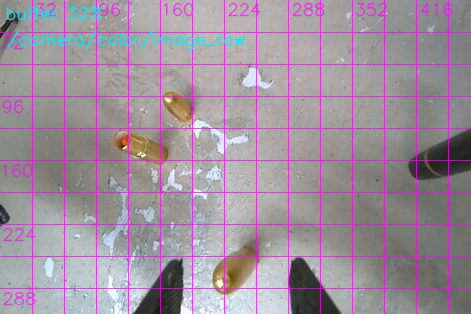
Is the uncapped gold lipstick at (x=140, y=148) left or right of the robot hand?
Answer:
left
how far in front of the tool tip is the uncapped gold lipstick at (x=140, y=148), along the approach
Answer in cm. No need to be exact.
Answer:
12
